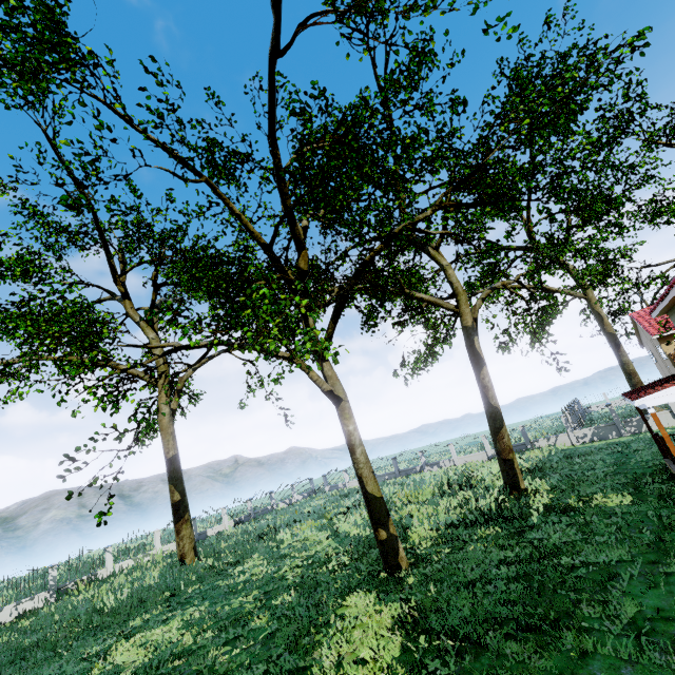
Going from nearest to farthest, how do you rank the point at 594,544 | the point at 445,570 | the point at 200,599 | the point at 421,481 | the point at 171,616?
the point at 594,544 → the point at 445,570 → the point at 171,616 → the point at 200,599 → the point at 421,481

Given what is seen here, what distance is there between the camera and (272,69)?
10.9 metres

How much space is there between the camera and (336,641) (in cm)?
795

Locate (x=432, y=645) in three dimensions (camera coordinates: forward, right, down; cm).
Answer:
(654, 185, 597)

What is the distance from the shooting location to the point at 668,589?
6512 mm

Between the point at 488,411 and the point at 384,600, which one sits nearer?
the point at 384,600

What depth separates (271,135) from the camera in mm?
12273

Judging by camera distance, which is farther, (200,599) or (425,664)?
(200,599)

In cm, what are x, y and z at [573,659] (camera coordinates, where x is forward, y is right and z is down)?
(541, 378, 517)

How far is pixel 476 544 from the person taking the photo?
36.9 ft

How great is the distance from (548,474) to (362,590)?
1234cm

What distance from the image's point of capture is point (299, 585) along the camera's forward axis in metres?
12.2

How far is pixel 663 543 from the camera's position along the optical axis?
8.02 m

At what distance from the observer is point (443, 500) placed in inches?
734

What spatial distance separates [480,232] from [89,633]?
23.2 metres

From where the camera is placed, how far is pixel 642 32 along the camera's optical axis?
8.77 m

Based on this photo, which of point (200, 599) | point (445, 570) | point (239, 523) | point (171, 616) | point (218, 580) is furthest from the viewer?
point (239, 523)

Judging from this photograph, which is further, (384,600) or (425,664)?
(384,600)

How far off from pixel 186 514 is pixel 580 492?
21.4m

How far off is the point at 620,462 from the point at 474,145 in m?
17.9

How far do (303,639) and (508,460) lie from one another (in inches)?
482

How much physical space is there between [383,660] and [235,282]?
15.1 meters

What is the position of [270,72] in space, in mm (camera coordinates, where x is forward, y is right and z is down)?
(10977, -2178, -8627)
